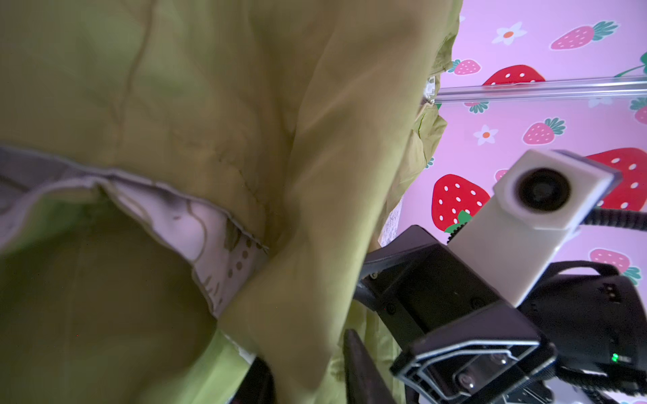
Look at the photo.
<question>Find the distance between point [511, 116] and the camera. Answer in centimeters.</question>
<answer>~69.2 cm</answer>
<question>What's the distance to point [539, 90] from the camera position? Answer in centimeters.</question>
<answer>~65.1 cm</answer>
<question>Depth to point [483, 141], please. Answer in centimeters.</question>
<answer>~71.7 cm</answer>
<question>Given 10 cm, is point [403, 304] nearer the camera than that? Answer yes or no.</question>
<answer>No</answer>
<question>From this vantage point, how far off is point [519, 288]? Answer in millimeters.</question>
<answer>~131 mm</answer>
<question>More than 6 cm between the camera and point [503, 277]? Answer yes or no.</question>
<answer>Yes</answer>
